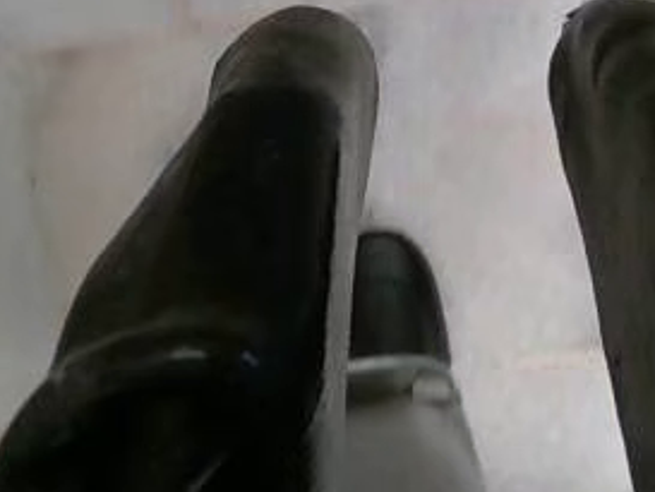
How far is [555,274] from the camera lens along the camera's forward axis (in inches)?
25.66

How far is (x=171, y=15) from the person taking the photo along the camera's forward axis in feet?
2.184

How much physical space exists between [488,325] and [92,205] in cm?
28.2

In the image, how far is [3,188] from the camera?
2.281 feet

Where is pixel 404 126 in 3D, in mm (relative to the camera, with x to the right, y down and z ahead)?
(53, -82, 654)

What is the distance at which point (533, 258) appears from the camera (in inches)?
25.69

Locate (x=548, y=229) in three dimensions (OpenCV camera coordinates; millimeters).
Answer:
(150, -12, 649)

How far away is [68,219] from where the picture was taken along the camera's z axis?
69.2 cm

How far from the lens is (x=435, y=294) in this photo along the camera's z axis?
0.661 metres

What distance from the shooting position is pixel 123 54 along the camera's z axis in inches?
26.50

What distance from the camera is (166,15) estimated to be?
666mm

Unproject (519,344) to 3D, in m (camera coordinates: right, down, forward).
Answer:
(0.132, 0.066, 0.662)

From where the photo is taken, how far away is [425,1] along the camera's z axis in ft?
2.104

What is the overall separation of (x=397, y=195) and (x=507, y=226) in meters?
0.078
